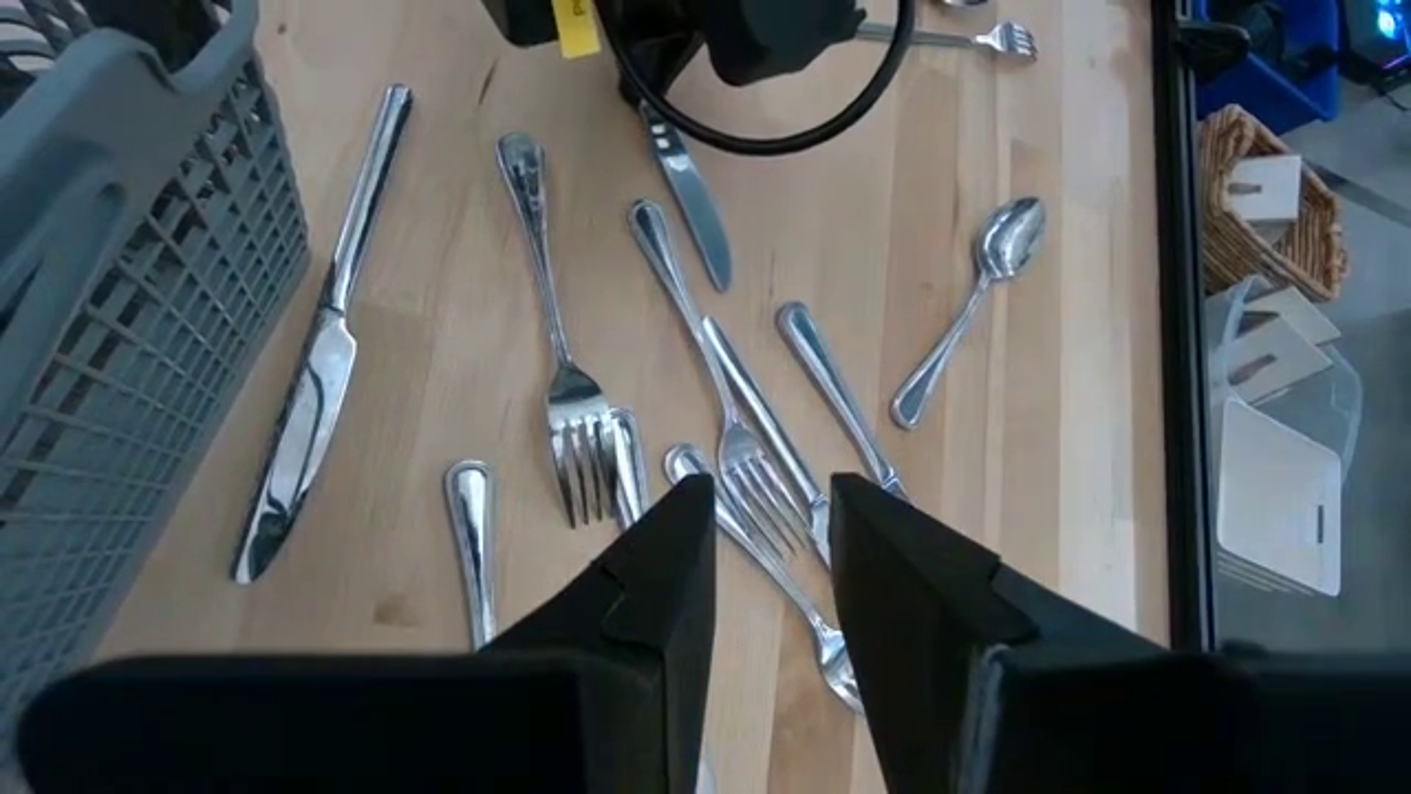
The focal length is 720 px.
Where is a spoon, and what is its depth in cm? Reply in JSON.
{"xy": [1006, 243], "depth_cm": 44.7}
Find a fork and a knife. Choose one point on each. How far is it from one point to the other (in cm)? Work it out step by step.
Fork: pixel (580, 415), depth ≈ 31.4 cm
Knife: pixel (331, 349), depth ≈ 29.6 cm
Gap across the image ≈ 10.4 cm
Depth gap = 31.4 − 29.6 = 1.8 cm
Straight-line distance = √(gap across the image² + depth gap²) = √(10.4² + 1.8²) = 10.6 cm
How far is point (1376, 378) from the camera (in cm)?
219.0
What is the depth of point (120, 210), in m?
0.14
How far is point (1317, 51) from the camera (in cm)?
202.3
